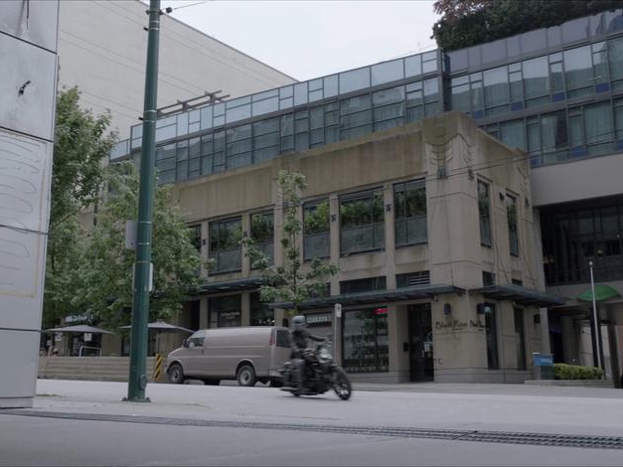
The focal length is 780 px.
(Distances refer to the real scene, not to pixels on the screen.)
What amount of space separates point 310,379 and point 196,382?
16.4 meters

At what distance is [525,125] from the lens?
39.7m

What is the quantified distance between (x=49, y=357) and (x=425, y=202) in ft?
60.0

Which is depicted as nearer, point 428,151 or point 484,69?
point 428,151

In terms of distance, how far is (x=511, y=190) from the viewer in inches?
1419

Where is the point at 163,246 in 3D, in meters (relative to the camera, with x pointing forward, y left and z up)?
(34.15, 6.48, -0.59)

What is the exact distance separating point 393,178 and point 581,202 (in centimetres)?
1108

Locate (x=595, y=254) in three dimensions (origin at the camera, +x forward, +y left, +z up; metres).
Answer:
(39.15, -14.38, -1.08)

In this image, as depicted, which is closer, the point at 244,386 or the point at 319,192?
the point at 244,386

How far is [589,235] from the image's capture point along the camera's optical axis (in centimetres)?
3944

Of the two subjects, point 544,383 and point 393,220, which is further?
point 393,220

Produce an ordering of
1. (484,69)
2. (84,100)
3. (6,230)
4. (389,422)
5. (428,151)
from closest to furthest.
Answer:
(389,422)
(6,230)
(428,151)
(484,69)
(84,100)

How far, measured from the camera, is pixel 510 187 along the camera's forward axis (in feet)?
118

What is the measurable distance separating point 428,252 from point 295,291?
5931 mm

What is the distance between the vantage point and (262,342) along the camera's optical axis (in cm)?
2518

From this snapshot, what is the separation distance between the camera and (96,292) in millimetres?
34757

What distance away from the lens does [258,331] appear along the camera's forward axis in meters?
25.5

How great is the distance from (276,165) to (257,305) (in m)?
6.85

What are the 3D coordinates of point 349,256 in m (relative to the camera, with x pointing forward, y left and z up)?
(34.36, -1.67, -1.03)

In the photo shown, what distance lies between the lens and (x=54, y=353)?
4291cm

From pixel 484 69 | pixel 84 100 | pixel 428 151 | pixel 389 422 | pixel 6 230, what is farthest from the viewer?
pixel 84 100

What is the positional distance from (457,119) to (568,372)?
36.1ft

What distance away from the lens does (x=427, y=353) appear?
3291cm
